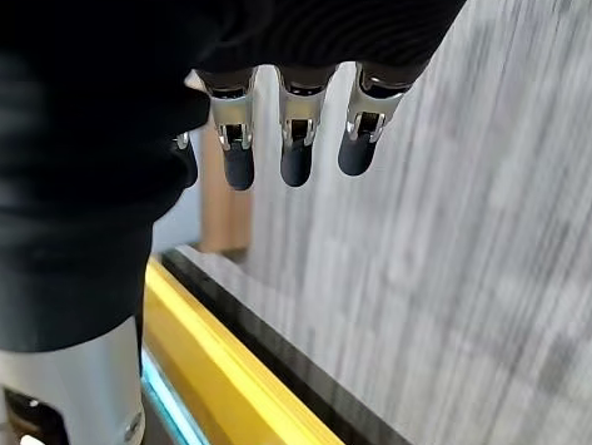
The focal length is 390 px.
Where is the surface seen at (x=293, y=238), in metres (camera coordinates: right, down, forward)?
(-0.006, 0.035, 0.833)

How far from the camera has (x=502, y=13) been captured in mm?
482

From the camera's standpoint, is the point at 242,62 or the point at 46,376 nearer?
the point at 46,376

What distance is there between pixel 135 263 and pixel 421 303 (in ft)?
1.98

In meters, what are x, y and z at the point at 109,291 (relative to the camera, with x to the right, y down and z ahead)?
(-0.029, 0.011, 0.060)

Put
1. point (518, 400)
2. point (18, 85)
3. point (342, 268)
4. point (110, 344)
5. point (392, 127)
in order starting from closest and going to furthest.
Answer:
point (18, 85)
point (110, 344)
point (518, 400)
point (392, 127)
point (342, 268)

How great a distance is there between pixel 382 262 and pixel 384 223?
65 millimetres

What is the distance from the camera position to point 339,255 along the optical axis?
2.415 feet

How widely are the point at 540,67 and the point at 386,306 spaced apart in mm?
391

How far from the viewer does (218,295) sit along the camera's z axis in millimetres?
1132

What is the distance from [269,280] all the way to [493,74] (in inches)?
23.80

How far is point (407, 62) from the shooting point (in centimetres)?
9.5

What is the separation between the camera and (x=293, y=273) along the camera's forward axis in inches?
33.35

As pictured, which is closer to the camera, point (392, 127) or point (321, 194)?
point (392, 127)

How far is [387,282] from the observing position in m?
0.66

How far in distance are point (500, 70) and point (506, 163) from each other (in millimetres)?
109

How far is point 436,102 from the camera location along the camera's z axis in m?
0.56

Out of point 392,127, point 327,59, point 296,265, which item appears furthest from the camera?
point 296,265

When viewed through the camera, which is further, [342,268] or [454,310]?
[342,268]

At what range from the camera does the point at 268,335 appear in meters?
0.96

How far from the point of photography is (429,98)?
56.2cm

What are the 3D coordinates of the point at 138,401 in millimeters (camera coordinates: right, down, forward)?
(-31, 35, 75)
